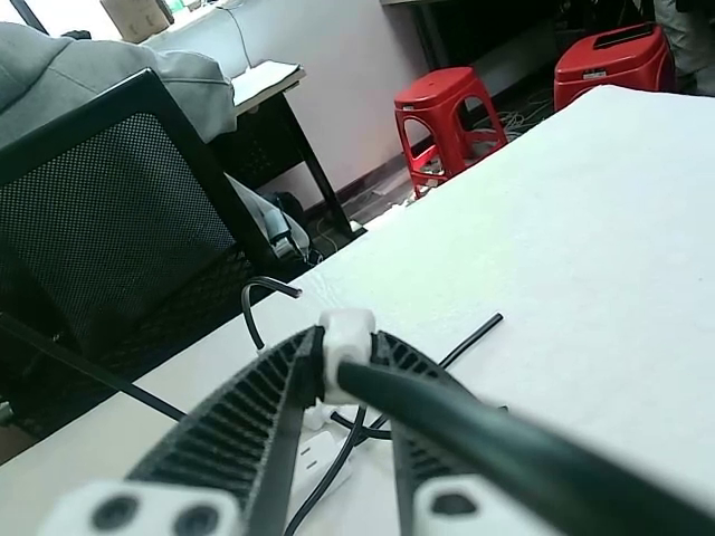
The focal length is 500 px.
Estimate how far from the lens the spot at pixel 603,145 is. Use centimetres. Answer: 48.6 centimetres.
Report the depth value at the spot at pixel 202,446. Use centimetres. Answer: 8.8 centimetres.
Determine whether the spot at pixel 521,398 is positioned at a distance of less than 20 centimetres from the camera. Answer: No.
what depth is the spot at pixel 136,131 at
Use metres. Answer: 0.652 metres.
